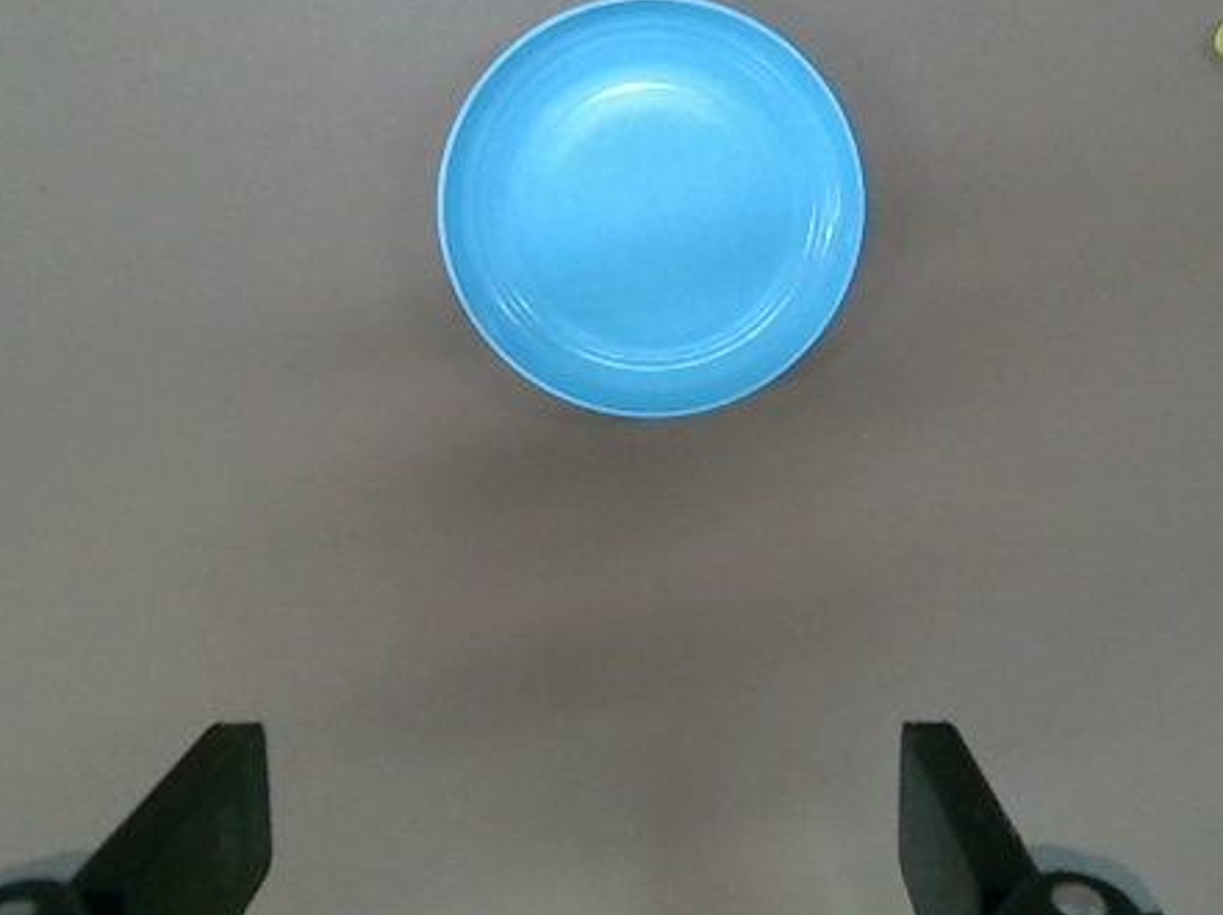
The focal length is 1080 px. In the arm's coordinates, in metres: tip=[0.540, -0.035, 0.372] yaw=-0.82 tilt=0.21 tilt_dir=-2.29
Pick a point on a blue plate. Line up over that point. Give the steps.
Blue plate: at (650, 189)
Going straight down, the gripper lands at: (615, 247)
Error right in the image ≈ 0.017 m
Error up in the image ≈ 0.027 m
Image right, in the arm's axes = (cos(yaw), sin(yaw)) = (cos(-0.82), sin(-0.82)) = (0.682, -0.731)
Image up, in the arm's axes = (-sin(yaw), cos(yaw)) = (0.731, 0.682)
Move = error right × image right + error up × image up = 0.017 × (0.682, -0.731) + 0.027 × (0.731, 0.682) = (0.031, 0.006) m
Target = tip + move = (0.540, -0.035) + (0.031, 0.006) = (0.571, -0.029) m
Distance to move = √(0.031² + 0.006²) = 0.032 m
Already lined up (within 0.02 m)? 0.032 ≥ 0.02, so no
